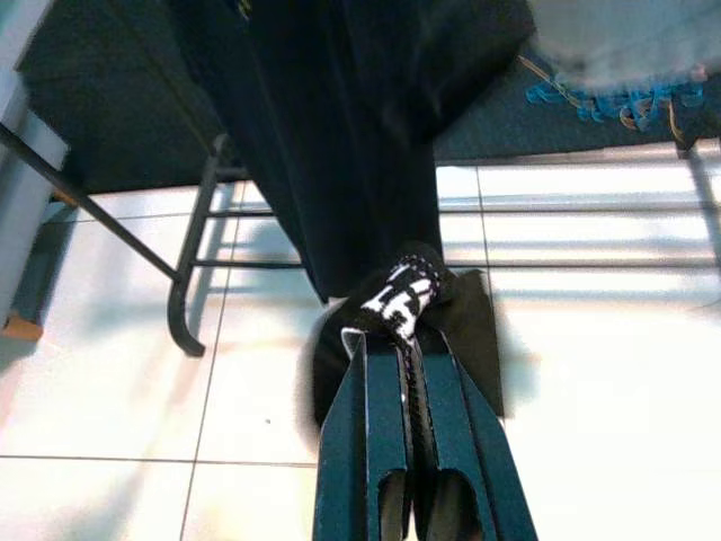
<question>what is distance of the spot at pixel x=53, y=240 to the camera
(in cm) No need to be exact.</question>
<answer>95 cm</answer>
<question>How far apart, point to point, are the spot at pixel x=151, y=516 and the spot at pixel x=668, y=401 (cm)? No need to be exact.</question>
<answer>81 cm</answer>
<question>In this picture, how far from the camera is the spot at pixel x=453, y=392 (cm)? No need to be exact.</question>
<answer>8 cm</answer>
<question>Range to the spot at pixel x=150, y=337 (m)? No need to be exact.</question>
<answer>0.83 m</answer>
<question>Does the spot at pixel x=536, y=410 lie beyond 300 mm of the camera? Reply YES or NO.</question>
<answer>YES</answer>
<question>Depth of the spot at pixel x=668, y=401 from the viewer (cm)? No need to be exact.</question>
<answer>68 cm</answer>
